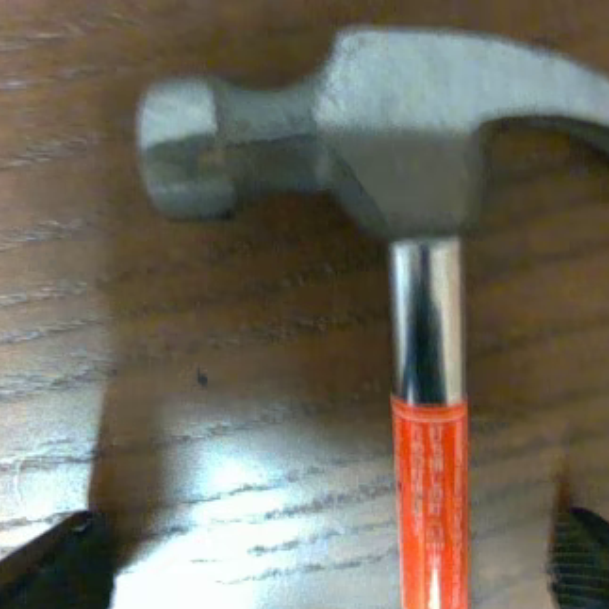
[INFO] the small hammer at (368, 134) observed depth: 7.0 cm
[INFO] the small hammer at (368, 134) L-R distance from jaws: right by 0.5 cm
